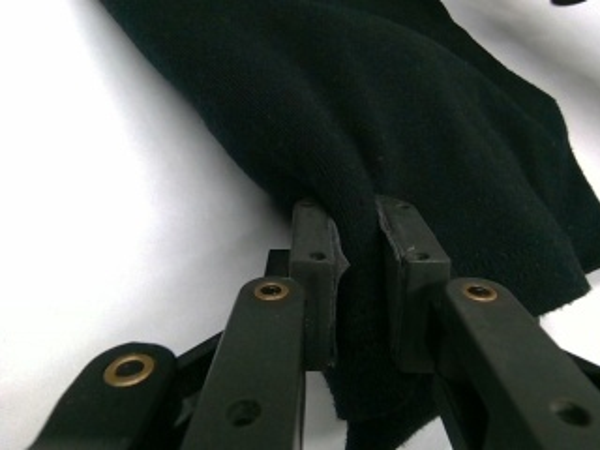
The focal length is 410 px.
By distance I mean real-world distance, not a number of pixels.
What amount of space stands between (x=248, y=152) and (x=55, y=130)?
0.226 ft

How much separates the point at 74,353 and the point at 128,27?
0.126m

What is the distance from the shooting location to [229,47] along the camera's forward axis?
14.3 centimetres

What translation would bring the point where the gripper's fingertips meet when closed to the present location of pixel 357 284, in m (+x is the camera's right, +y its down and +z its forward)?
(-0.003, 0.008, -0.014)

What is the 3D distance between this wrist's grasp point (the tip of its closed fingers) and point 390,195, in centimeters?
3.2

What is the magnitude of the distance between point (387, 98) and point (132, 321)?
12.1cm

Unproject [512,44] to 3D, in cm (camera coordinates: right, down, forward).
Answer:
(14.3, -12.1, 26.3)

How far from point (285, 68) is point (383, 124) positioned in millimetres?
40

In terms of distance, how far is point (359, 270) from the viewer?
0.099 metres

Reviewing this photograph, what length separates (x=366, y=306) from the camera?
3.78 inches

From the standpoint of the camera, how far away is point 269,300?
0.234 feet

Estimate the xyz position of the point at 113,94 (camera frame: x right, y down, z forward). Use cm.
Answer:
(-7.0, -4.9, 15.6)

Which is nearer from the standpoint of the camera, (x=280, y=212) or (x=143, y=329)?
(x=143, y=329)

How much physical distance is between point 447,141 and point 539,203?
42 mm

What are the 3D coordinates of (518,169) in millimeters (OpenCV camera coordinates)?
(91, -23, 164)

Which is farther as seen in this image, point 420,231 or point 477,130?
point 477,130

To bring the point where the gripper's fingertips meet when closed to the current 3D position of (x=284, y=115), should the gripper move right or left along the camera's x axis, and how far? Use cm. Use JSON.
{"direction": "left", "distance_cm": 2.1}

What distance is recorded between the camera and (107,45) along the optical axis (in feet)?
0.550

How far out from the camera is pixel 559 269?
128 mm

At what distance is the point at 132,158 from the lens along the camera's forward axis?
145mm

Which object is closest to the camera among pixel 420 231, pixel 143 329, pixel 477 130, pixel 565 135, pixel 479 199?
pixel 420 231

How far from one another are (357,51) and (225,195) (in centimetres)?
7.9

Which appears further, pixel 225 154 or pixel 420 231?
pixel 225 154

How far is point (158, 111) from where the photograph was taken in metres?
0.158

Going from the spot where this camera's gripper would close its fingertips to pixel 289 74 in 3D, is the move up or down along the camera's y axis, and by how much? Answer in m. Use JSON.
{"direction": "up", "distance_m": 0.059}

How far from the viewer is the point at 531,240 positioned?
130mm

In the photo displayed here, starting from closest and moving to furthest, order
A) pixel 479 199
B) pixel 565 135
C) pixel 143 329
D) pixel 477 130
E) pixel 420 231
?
pixel 420 231 → pixel 143 329 → pixel 479 199 → pixel 477 130 → pixel 565 135
